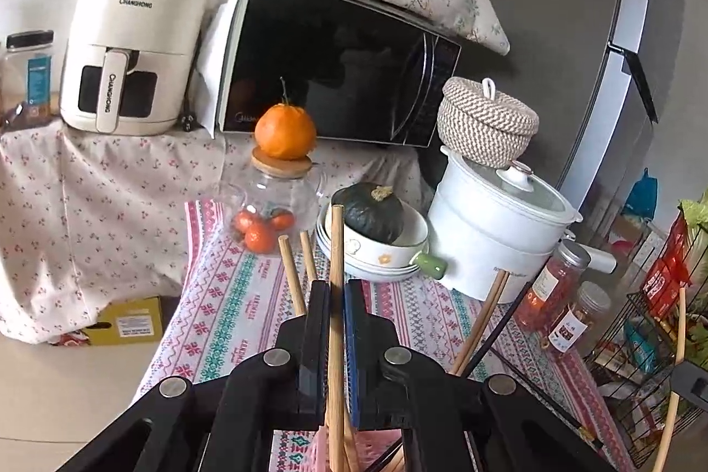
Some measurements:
Q1. How wide must the gripper open to fit around the dark squash in metres?
A1. 0.104 metres.

